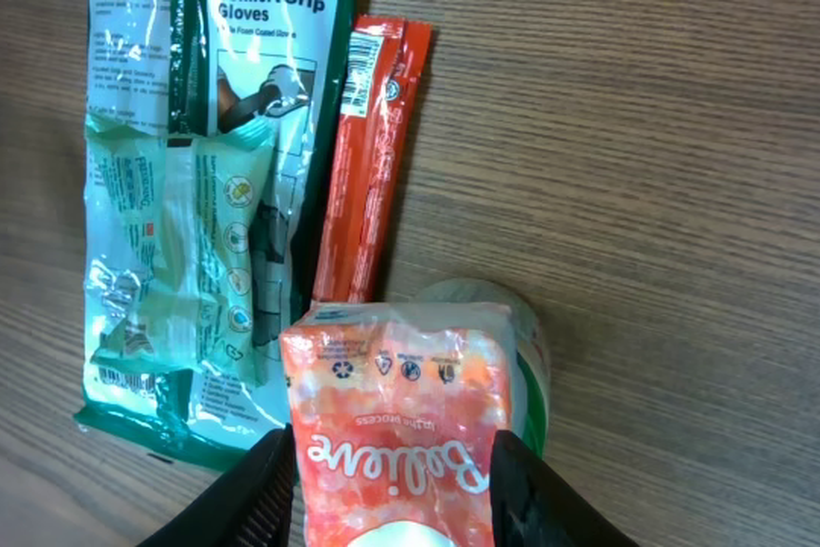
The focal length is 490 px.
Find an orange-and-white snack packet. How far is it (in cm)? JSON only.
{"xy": [398, 366], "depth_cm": 10.7}
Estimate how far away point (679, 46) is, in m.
0.171
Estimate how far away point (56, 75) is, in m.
0.259
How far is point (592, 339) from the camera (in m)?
0.201
